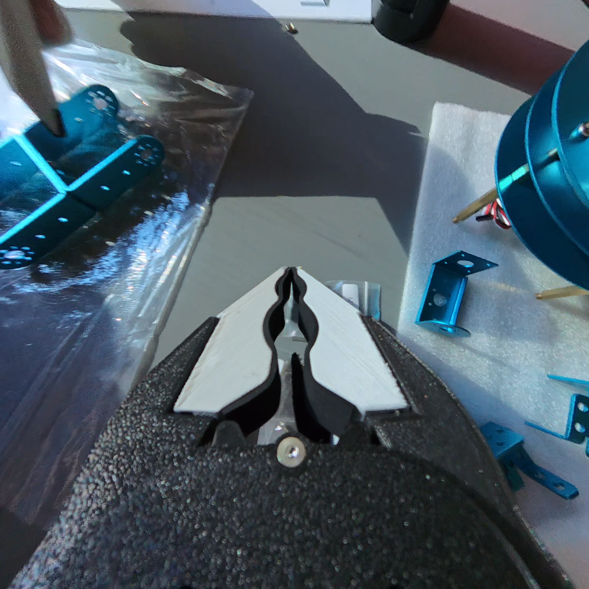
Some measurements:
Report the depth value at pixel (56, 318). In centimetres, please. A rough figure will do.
Estimated at 16 centimetres.
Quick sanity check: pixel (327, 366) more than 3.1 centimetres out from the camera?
Yes
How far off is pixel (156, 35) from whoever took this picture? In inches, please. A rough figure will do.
It's roughly 8 inches from the lens.
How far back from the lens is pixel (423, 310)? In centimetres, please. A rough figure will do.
Roughly 16 centimetres.
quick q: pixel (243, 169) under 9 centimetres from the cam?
No
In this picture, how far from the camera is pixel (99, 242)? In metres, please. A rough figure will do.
0.17 metres or so.
